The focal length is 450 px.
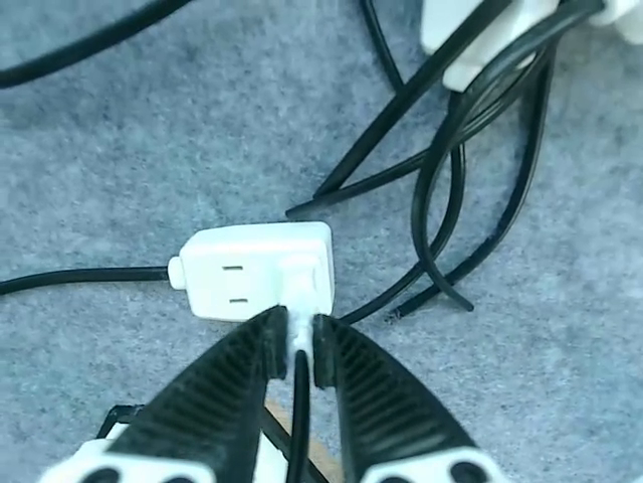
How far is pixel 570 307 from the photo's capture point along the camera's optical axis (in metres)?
0.164

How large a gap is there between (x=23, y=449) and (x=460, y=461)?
225 millimetres

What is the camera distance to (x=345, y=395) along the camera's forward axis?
0.323ft

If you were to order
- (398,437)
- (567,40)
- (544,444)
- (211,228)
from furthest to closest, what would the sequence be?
1. (544,444)
2. (211,228)
3. (567,40)
4. (398,437)

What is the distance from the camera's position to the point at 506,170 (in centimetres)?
14.7

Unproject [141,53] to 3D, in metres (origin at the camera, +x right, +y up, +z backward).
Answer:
(-0.060, 0.058, -0.141)

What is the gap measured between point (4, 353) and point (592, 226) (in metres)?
0.234

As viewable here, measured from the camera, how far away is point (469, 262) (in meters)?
0.158

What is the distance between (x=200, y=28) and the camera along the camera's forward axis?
13.7cm

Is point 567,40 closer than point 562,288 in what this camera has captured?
Yes

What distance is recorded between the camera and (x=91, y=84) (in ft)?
0.478

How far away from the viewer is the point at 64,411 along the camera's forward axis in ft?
0.660

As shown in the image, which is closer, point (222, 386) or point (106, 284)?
point (222, 386)

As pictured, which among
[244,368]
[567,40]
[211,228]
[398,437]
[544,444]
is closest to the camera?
[398,437]

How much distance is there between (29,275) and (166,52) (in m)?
0.103

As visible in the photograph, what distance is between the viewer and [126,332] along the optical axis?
0.597ft

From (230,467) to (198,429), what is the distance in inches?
0.42

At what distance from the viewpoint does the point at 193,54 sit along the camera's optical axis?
140 millimetres

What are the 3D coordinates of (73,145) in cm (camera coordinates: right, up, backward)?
(-8.8, 3.3, -15.4)

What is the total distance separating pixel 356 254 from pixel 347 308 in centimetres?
2.3

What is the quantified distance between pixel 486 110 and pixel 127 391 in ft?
0.587

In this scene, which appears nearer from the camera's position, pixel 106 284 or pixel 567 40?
pixel 567 40

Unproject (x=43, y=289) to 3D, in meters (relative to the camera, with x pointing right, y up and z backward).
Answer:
(-0.113, -0.018, -0.177)
